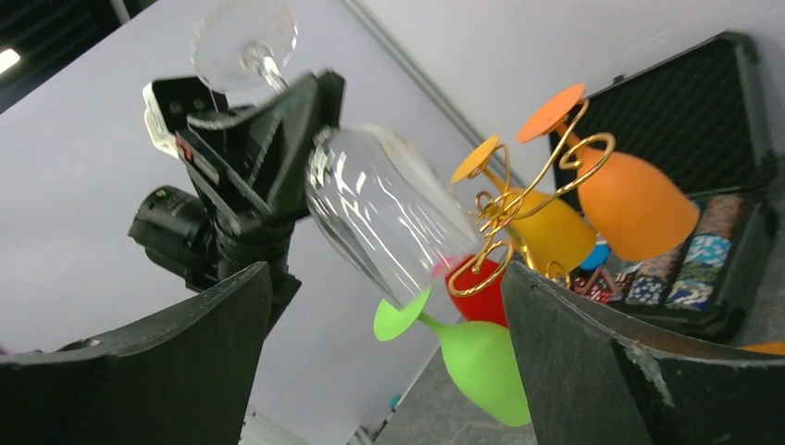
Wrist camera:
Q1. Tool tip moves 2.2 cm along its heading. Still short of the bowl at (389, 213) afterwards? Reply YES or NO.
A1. YES

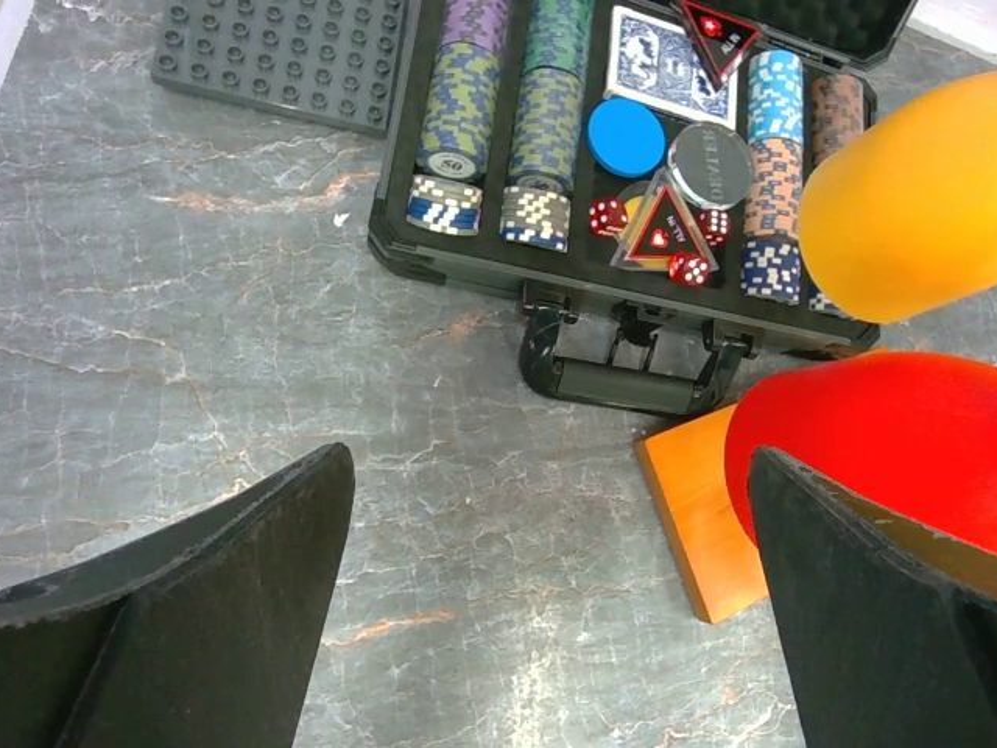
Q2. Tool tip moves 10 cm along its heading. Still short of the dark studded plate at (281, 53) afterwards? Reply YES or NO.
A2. YES

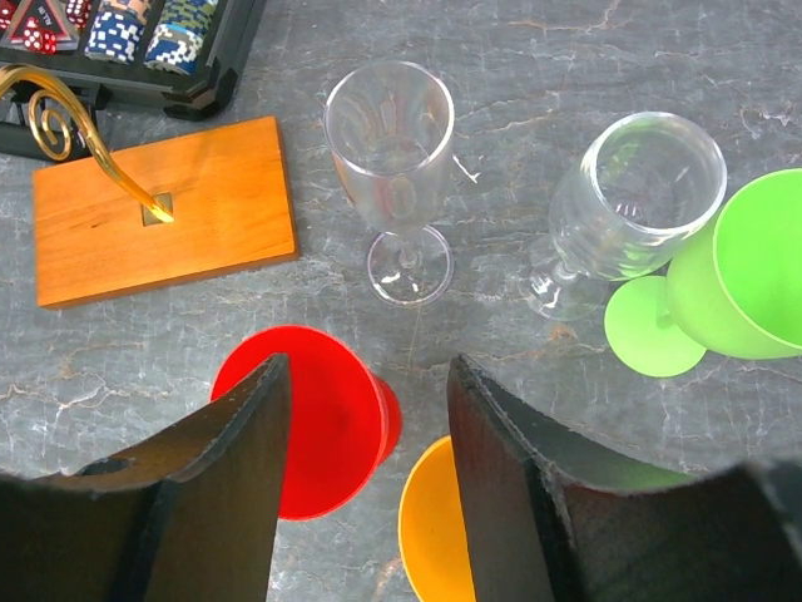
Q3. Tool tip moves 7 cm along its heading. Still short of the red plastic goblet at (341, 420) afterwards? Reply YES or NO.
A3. NO

